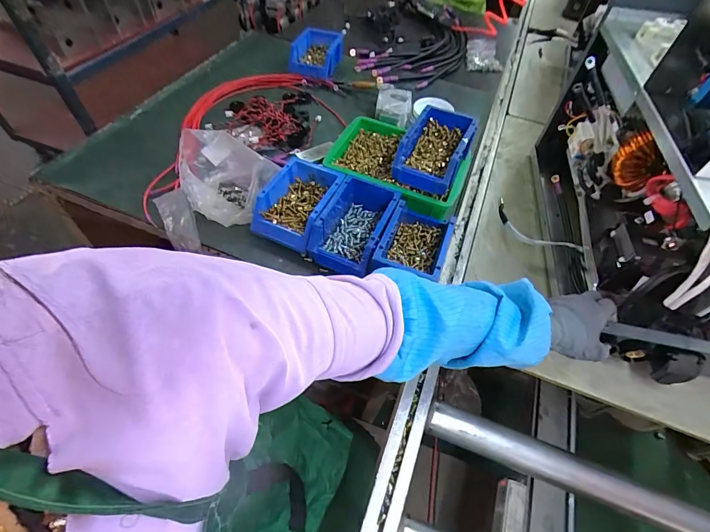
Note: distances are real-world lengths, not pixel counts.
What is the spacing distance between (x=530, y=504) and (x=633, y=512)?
0.698 ft

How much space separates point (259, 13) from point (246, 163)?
216.7 cm

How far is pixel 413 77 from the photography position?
3.288 feet

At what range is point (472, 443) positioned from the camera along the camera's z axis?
479 mm

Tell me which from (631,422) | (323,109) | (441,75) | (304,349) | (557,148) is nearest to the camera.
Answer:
(304,349)

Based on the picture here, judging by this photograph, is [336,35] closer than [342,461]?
No

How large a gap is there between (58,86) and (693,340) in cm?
188.3

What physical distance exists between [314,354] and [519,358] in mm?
239

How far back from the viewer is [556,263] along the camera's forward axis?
0.636 m

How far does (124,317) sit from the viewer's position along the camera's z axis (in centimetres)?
16.0

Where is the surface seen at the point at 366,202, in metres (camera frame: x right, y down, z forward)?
(0.021, -0.118, 0.643)

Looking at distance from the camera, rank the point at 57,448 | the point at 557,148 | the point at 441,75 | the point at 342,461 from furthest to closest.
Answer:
the point at 441,75 > the point at 557,148 > the point at 342,461 > the point at 57,448

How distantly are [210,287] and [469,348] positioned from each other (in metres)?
0.282

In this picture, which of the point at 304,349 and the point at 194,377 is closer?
the point at 194,377

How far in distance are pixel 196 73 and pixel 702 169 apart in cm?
93.5

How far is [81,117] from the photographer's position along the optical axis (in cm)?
136.1

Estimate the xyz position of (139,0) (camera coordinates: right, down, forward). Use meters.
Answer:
(-0.909, -1.122, 1.452)

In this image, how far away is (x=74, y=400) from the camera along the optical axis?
145 millimetres

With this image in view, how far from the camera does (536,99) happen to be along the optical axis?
3.457ft

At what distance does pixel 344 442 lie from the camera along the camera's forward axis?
57.1 cm

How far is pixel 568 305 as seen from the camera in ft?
1.463

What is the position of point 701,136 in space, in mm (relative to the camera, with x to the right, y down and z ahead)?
(360, -134, 357)
